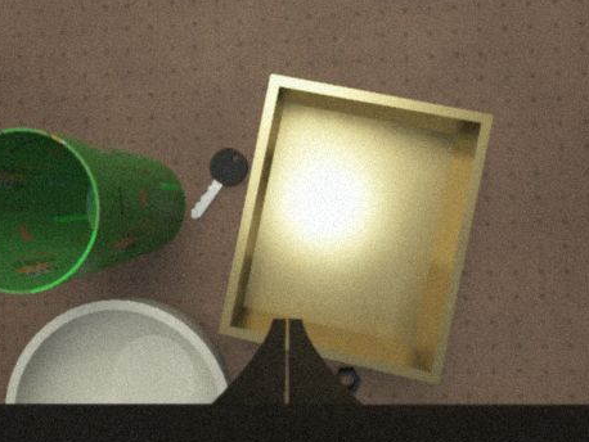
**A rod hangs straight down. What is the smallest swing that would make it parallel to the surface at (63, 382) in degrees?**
38

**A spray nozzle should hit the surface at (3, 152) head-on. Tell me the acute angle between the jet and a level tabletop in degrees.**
0

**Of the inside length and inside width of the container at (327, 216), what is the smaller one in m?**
0.10

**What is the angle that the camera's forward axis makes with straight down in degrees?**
5

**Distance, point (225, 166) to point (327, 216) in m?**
0.07

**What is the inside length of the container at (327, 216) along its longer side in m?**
0.12

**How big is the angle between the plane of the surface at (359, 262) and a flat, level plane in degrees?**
0

